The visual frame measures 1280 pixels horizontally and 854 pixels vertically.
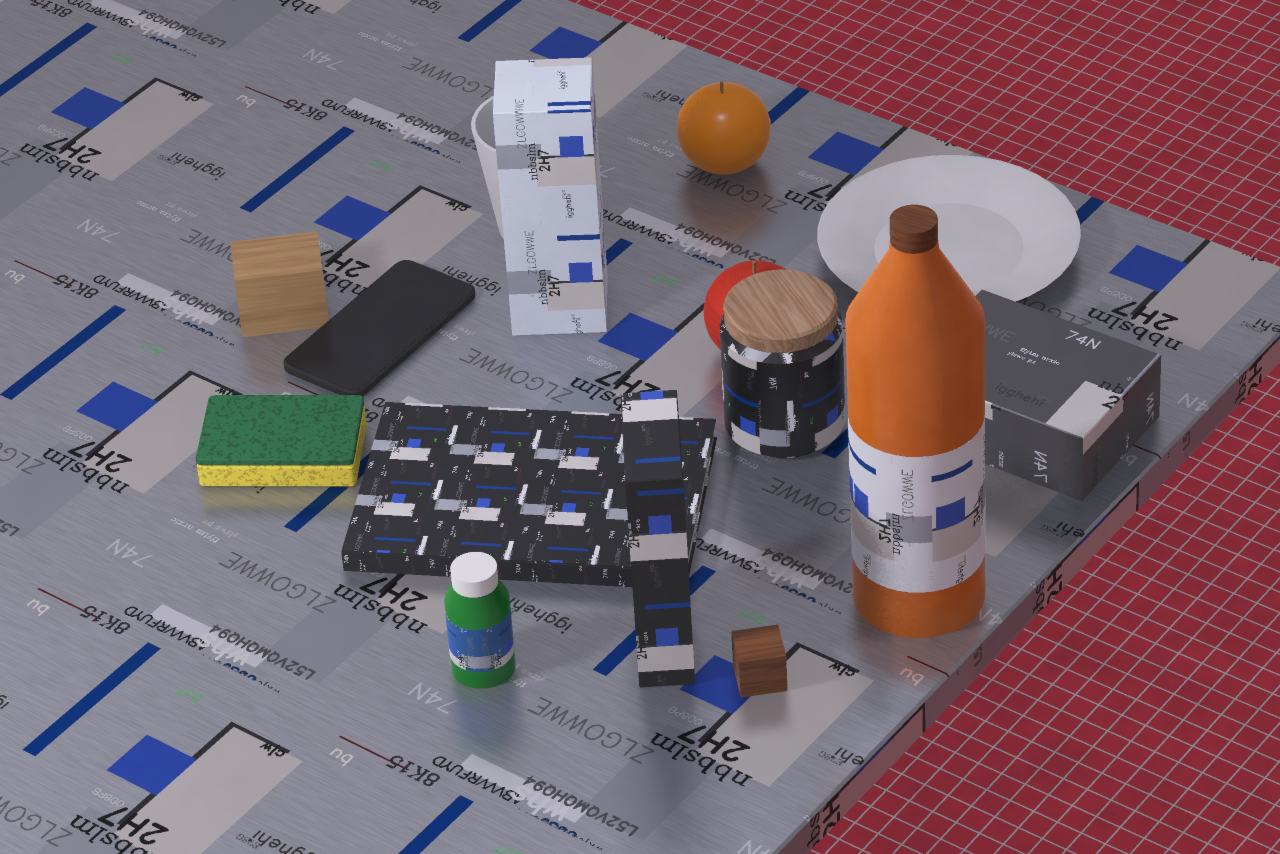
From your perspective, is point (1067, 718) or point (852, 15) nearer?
point (1067, 718)

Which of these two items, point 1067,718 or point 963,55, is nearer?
point 1067,718

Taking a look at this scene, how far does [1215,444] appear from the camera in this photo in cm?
444.5

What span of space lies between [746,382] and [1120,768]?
1175 mm

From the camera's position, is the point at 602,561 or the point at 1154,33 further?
the point at 1154,33

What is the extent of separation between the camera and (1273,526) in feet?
14.251

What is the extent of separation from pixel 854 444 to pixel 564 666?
9.70 inches

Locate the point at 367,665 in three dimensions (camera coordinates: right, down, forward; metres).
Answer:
(-0.180, 0.157, 2.929)

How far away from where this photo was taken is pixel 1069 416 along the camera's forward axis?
118.21 inches

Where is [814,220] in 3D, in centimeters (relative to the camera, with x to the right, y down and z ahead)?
(12.9, -15.3, 328.2)

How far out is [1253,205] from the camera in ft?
15.578

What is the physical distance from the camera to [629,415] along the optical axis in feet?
9.307

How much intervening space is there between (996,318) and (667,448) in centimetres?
37.3

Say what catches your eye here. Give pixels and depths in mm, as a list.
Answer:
- bottle (916, 437): 2814 mm

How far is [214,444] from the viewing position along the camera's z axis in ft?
10.085

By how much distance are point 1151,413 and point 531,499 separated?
0.434 m

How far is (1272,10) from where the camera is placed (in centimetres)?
503.0

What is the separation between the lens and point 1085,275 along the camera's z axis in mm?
3214
